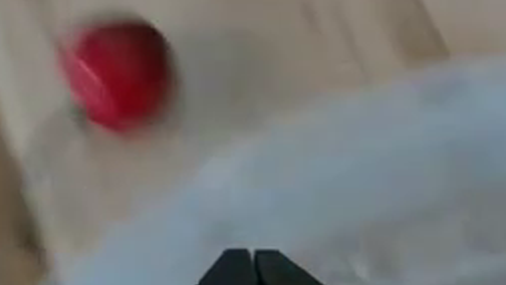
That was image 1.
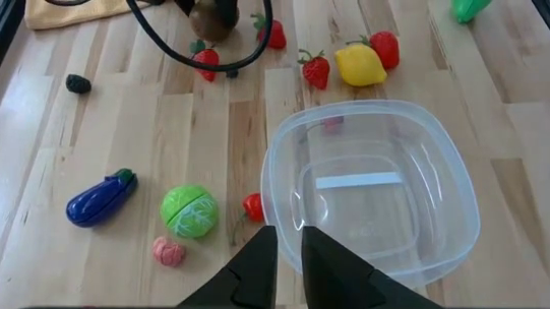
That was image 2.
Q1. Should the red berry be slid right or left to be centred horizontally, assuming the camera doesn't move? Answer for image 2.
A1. left

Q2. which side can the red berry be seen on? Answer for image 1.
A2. left

